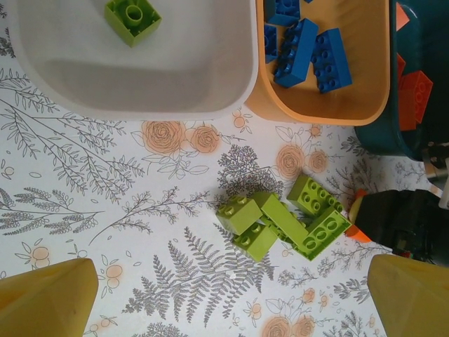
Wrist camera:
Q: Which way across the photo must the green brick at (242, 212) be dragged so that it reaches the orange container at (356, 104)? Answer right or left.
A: right
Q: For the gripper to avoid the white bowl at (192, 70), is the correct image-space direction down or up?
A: down
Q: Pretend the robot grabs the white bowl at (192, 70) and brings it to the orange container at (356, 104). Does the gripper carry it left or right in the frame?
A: right
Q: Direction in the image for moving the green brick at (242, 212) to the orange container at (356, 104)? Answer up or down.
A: up
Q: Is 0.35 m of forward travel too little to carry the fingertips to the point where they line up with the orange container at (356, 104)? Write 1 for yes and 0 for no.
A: 0
